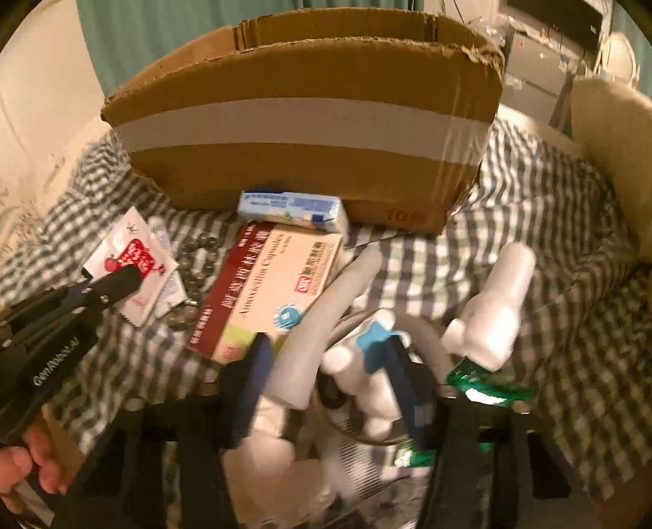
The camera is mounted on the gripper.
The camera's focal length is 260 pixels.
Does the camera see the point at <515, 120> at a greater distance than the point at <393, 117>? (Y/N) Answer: Y.
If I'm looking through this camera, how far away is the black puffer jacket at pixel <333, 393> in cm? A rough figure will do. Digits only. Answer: No black puffer jacket in view.
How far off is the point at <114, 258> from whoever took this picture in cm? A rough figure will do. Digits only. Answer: 14
